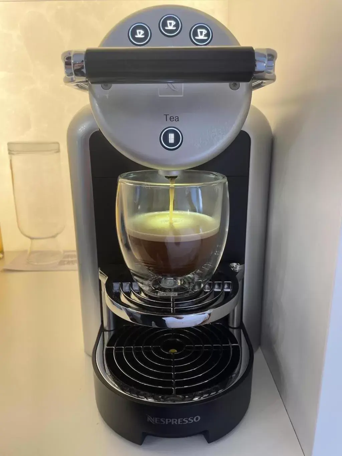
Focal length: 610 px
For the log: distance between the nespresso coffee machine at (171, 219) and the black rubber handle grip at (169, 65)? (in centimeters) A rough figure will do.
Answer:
12 centimetres.
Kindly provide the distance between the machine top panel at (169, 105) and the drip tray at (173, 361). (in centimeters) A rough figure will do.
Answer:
21 centimetres.
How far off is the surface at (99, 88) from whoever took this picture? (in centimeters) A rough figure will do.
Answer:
42 centimetres.
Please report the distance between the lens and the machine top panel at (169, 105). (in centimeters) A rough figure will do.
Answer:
42 centimetres.
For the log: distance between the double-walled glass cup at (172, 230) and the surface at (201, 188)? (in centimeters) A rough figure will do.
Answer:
4 centimetres.
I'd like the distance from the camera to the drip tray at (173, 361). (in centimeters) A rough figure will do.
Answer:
51 centimetres.
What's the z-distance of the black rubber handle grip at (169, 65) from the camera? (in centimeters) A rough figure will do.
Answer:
40 centimetres.
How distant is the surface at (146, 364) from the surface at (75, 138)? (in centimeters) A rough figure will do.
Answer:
19 centimetres.
